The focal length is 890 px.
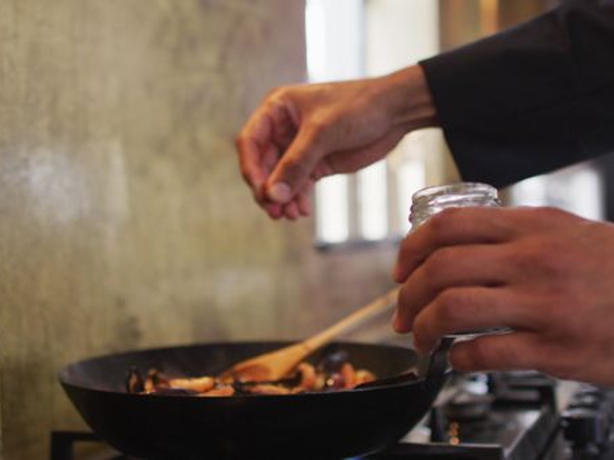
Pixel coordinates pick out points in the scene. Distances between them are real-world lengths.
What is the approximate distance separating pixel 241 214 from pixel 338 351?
0.48m

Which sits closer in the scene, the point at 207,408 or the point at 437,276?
the point at 437,276

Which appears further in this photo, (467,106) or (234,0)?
(234,0)

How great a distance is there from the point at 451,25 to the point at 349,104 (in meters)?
2.05

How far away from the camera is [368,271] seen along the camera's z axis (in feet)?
7.44

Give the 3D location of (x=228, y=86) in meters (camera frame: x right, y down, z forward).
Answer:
(-0.14, -0.25, 1.57)

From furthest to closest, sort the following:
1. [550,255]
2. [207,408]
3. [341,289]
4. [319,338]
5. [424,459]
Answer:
1. [341,289]
2. [319,338]
3. [424,459]
4. [207,408]
5. [550,255]

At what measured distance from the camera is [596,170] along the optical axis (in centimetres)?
432

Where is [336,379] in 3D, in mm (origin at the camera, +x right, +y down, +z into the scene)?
(36, 178, 1062)

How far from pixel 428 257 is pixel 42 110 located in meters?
0.73

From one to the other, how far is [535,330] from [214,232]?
3.45 ft

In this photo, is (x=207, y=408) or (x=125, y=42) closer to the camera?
(x=207, y=408)

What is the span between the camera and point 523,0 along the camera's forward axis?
3.88 m

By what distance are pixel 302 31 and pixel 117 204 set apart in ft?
2.39

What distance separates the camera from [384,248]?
2.42 m

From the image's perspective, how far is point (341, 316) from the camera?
2.05 meters

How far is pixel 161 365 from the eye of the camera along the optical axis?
1132 mm

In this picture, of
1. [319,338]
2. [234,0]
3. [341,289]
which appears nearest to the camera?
[319,338]

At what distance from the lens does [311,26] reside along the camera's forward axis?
2.02 metres

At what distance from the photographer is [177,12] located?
143cm

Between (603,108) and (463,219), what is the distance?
580 millimetres

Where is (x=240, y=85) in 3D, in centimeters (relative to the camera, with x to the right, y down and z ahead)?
(-12, -26, 161)

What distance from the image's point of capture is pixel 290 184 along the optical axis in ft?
3.37
